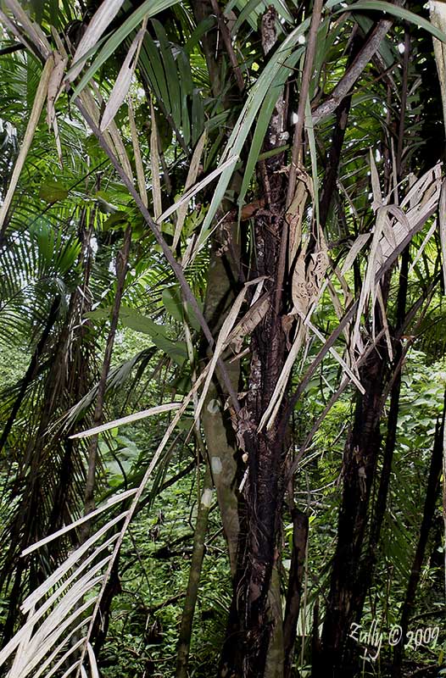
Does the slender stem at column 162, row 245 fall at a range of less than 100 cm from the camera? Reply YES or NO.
NO
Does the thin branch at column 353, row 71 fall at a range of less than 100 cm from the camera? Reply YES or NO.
NO
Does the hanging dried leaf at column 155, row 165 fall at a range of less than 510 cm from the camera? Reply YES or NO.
YES
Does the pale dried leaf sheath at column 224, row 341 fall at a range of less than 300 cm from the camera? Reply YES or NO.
YES
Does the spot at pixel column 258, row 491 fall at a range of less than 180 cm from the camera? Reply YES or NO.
NO
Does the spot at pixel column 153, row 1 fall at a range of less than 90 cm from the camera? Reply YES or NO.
NO
